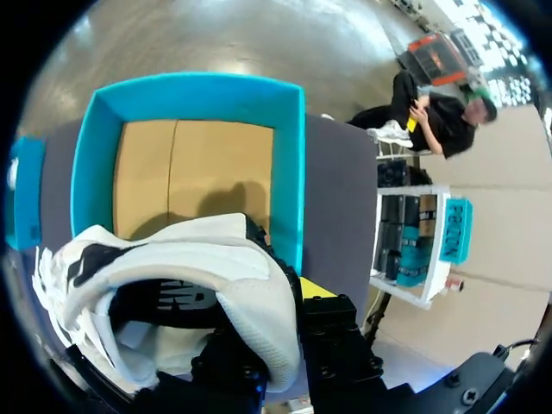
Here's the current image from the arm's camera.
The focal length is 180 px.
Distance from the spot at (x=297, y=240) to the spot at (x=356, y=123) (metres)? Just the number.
1.147
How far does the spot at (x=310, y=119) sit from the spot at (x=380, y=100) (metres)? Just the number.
1.865
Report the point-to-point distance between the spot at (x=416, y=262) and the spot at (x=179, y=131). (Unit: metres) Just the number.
1.426
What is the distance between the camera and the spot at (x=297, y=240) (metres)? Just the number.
0.250
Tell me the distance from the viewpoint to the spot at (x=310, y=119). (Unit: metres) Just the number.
0.400
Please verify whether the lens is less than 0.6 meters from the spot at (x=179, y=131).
yes
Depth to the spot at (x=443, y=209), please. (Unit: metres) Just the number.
0.808
